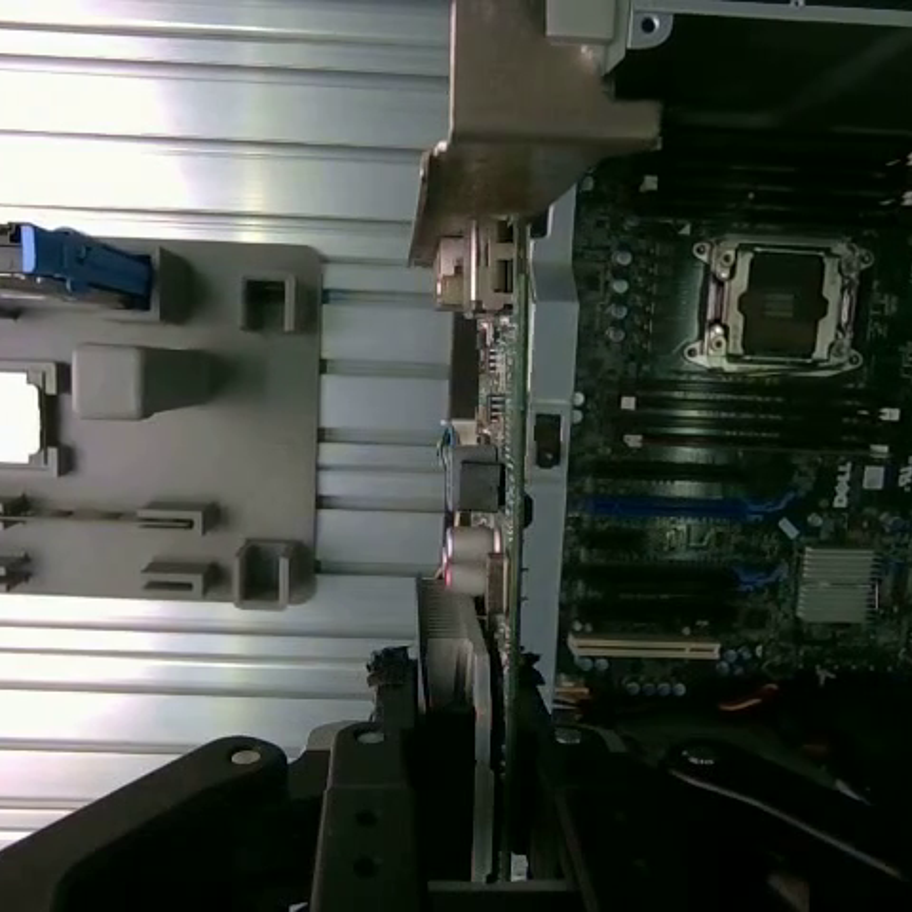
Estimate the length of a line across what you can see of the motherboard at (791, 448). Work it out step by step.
Actual span ≈ 30.4 cm
Opposite edges: (783, 677), (803, 144)
Span in pixels = sqrt((803 - 783)^2 + (677 - 144)^2) = 533 px
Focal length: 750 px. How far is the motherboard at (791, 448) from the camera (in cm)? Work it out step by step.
Depth = focal length * actual span / span in pixels = 750 * 30.4 / 533 = 42.8 cm
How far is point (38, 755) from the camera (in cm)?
46.1
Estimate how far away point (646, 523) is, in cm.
43.0
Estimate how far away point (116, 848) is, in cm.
8.1
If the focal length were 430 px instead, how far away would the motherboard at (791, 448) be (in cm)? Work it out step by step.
Depth = focal length * actual span / span in pixels = 430 * 30.4 / 533 = 24.5 cm
